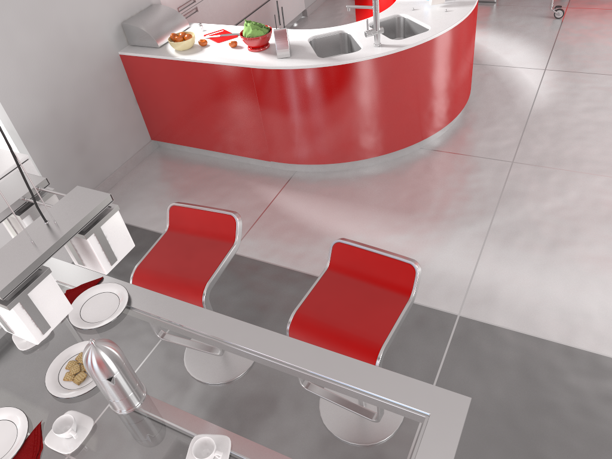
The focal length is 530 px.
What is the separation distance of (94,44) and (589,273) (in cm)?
363

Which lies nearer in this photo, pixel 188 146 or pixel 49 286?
pixel 49 286

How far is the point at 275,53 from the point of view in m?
3.66

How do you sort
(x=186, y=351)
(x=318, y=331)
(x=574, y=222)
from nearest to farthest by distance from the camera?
(x=186, y=351)
(x=318, y=331)
(x=574, y=222)

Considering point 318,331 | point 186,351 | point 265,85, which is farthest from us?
point 265,85

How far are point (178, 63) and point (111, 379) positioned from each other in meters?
2.83

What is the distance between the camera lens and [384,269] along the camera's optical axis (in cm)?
213

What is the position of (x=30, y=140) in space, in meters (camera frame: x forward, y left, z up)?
(3.57, 1.85, 0.60)

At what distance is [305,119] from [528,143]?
171 centimetres

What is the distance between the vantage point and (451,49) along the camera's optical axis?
375 cm

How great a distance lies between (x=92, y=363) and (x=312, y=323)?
0.88m

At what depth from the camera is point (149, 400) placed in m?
1.59

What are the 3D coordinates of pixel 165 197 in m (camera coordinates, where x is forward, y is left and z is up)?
(4.08, 1.08, 0.25)

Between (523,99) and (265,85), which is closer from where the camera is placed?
(265,85)

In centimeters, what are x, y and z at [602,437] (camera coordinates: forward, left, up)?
(231, -129, -91)

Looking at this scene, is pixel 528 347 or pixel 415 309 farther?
pixel 415 309

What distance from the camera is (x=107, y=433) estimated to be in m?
1.52

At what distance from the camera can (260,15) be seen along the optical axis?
567 cm

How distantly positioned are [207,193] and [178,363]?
2.49 m

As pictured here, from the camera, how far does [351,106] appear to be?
3.65 metres

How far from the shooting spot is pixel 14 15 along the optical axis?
3289mm

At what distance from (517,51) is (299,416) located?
4760mm

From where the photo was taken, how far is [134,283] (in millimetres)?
2404
